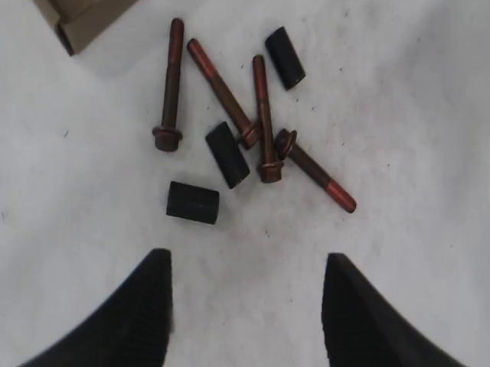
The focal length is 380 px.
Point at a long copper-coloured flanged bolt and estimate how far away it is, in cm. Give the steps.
Location: (286, 147)
Edges: (279, 134), (338, 204)
Apparent size = sqrt((338 - 279)^2 + (204 - 134)^2) = 92 px
Physical size: about 6.3 cm
Distance from the camera = focal length * physical size / apparent size = 380 * 6.3 / 92 = 26.0 cm
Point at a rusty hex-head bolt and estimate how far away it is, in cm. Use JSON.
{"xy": [167, 135], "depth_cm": 22.0}
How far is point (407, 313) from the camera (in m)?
0.269
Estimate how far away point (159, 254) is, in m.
0.111
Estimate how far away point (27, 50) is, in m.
0.222
